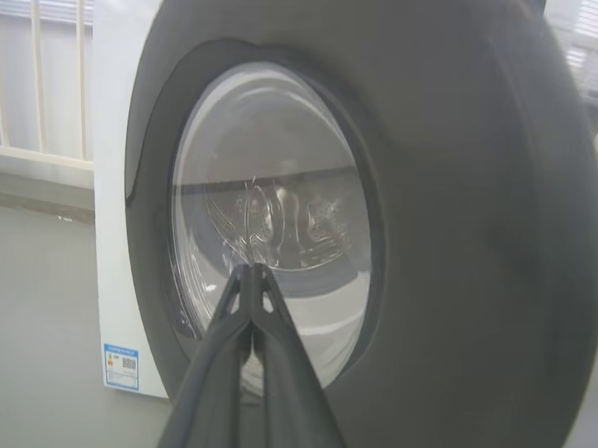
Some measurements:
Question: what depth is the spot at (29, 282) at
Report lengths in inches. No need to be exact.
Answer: 32 inches

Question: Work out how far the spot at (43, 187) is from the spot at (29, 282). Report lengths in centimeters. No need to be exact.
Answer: 75 centimeters

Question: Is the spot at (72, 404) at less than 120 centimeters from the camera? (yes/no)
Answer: yes

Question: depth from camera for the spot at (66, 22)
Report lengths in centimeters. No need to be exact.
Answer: 110 centimeters

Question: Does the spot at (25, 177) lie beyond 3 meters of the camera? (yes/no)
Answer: no

